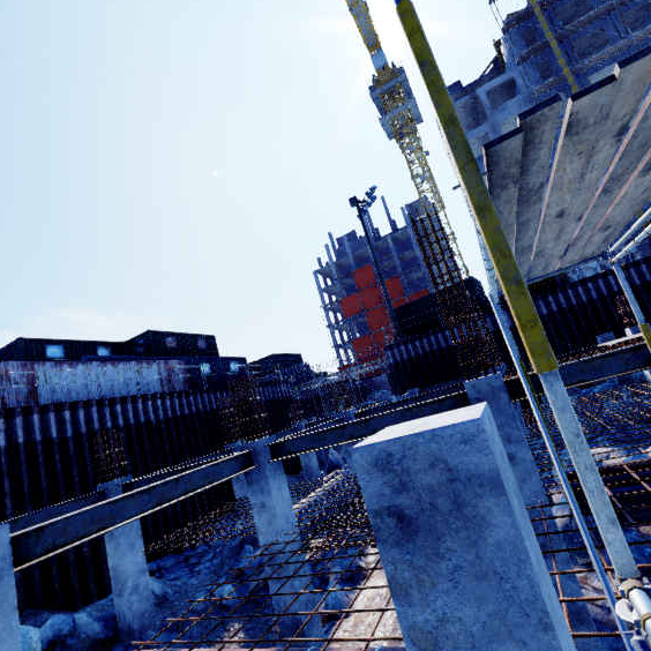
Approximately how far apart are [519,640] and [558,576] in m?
3.03

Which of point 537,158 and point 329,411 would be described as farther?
point 329,411

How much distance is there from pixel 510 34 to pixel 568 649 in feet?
168

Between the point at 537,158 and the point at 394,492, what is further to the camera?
the point at 537,158

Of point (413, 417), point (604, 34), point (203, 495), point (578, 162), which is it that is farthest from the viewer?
point (604, 34)

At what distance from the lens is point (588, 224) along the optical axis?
3.36 meters

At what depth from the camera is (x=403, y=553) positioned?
1567mm

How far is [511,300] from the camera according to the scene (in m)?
1.63

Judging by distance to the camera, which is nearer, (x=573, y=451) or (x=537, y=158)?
(x=573, y=451)

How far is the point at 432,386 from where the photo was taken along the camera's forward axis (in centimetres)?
2098

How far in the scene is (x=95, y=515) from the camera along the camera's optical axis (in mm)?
4978

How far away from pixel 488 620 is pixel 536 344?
3.68ft

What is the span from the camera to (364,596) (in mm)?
9254

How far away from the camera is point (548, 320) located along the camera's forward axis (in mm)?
20635

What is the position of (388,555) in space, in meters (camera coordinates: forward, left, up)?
(1.60, -0.28, -1.02)

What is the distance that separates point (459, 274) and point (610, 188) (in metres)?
4.06

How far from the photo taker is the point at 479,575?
1429 mm

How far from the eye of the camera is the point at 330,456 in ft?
84.6

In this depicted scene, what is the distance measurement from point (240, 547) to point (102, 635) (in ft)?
16.5

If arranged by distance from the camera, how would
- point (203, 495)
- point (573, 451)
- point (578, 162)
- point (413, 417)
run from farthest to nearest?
point (203, 495) > point (413, 417) > point (578, 162) > point (573, 451)

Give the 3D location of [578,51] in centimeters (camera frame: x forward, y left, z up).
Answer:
(3732, -2571, 2765)

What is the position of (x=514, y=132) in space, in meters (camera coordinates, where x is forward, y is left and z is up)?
(1.67, -0.86, 0.87)

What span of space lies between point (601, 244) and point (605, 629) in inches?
250
